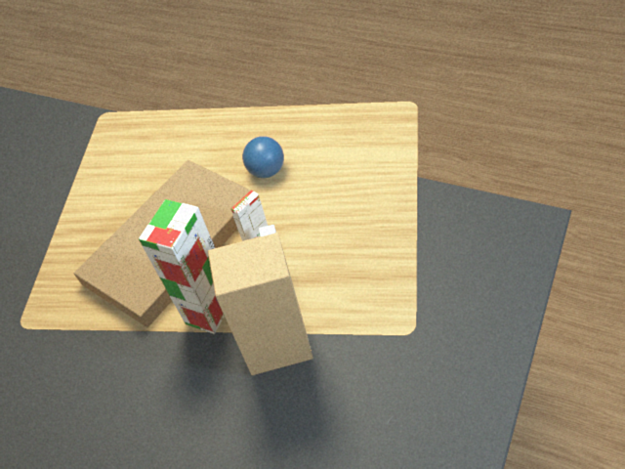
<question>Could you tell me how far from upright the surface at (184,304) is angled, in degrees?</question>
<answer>Around 0 degrees</answer>
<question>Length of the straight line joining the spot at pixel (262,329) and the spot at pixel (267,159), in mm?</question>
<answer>Around 269 millimeters</answer>
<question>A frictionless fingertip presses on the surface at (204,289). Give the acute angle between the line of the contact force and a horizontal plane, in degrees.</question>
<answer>Around 0 degrees</answer>
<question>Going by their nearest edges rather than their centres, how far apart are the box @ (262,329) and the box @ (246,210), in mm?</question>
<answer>Around 97 millimeters</answer>
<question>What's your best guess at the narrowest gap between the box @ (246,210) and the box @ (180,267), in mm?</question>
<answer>Around 55 millimeters</answer>
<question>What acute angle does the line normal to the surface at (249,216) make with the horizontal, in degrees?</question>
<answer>Around 0 degrees</answer>
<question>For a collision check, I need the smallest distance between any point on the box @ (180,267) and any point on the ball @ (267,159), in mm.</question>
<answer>Around 161 millimeters</answer>
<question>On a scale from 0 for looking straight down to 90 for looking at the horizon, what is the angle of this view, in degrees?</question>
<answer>Around 38 degrees</answer>
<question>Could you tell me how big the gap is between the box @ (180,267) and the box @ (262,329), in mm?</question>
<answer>Around 31 millimeters</answer>
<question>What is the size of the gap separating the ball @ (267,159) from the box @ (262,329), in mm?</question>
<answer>Around 204 millimeters</answer>
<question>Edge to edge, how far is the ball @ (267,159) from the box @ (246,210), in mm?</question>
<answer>Around 79 millimeters</answer>
